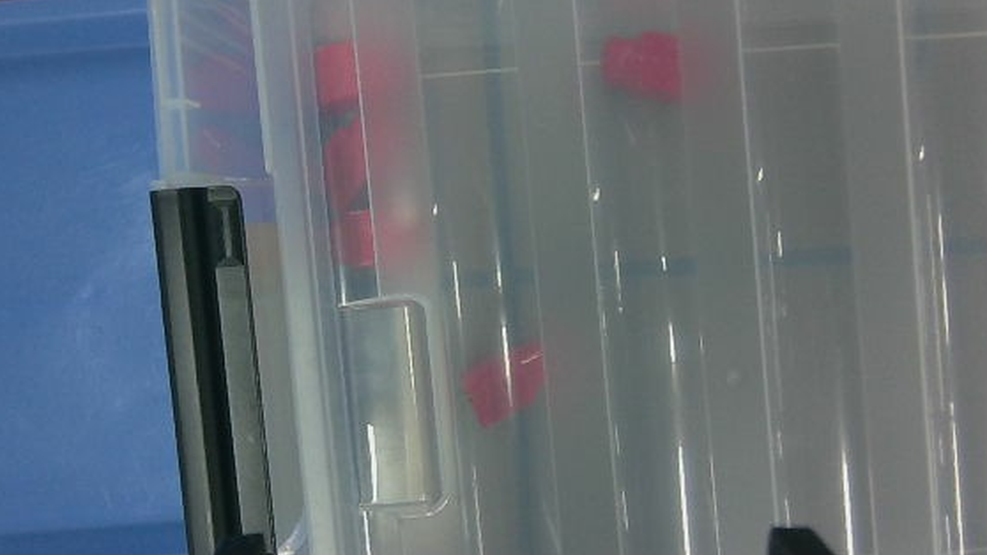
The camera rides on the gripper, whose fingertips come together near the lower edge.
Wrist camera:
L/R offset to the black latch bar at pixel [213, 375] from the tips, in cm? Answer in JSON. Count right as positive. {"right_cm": -9.8}
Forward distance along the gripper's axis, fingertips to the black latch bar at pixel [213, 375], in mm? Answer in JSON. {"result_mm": 138}
